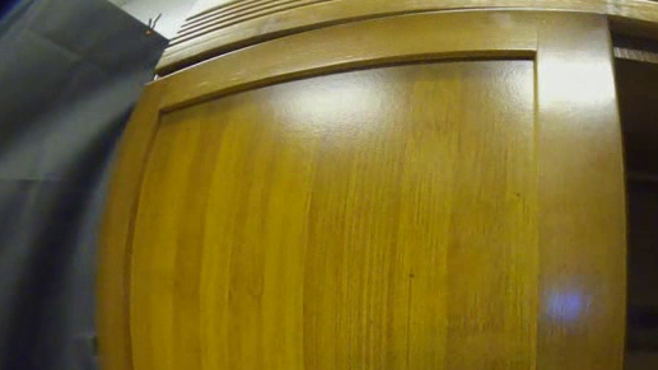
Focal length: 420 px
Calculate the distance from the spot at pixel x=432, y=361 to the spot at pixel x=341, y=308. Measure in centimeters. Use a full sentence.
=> The estimated distance from the spot at pixel x=341, y=308 to the spot at pixel x=432, y=361 is 4.3 centimeters.
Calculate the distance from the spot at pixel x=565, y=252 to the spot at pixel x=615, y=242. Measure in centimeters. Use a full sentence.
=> The estimated distance from the spot at pixel x=615, y=242 to the spot at pixel x=565, y=252 is 1.9 centimeters.
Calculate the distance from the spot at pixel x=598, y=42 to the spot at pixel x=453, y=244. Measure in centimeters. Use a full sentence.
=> The estimated distance from the spot at pixel x=453, y=244 to the spot at pixel x=598, y=42 is 12.1 centimeters.
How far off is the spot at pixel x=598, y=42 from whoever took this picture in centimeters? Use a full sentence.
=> From where the picture was taken, the spot at pixel x=598, y=42 is about 14.3 centimeters away.
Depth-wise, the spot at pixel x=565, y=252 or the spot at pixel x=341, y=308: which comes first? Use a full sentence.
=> Comparing how far the spot at pixel x=565, y=252 and the spot at pixel x=341, y=308 are from the camera, the nearer is the spot at pixel x=565, y=252.
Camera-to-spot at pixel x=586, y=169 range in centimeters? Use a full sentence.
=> From the viewpoint of this photo, the spot at pixel x=586, y=169 is 12.9 centimeters away.
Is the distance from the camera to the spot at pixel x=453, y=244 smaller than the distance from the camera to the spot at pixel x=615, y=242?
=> no
